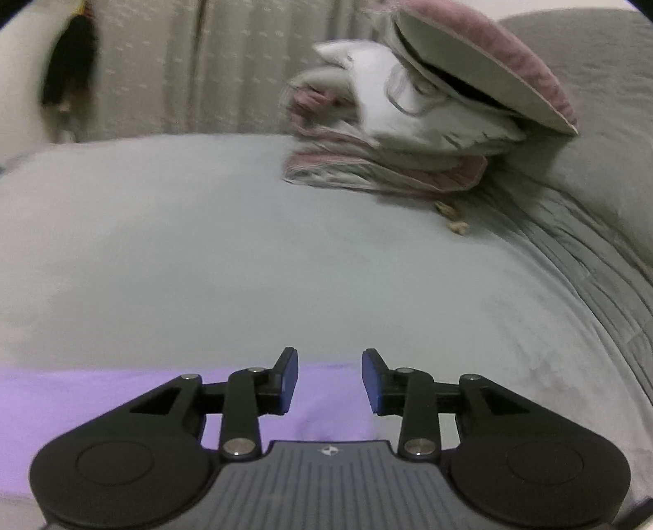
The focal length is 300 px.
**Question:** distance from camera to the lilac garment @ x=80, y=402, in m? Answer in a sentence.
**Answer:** It's 0.176 meters away.

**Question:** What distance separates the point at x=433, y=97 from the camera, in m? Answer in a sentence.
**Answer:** That's 0.531 meters.

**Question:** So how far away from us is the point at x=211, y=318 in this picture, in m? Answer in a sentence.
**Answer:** I'd estimate 0.293 meters.

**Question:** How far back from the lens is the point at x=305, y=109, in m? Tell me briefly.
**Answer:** About 0.649 meters.

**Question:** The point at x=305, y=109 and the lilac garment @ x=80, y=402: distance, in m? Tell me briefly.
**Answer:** Roughly 0.687 meters in a straight line.

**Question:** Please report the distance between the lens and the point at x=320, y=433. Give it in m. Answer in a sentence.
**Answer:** It's 0.205 meters away.

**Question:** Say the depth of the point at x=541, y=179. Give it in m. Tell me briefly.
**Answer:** 0.499 meters.

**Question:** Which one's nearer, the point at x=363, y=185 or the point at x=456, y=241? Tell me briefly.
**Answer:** The point at x=456, y=241, I think.

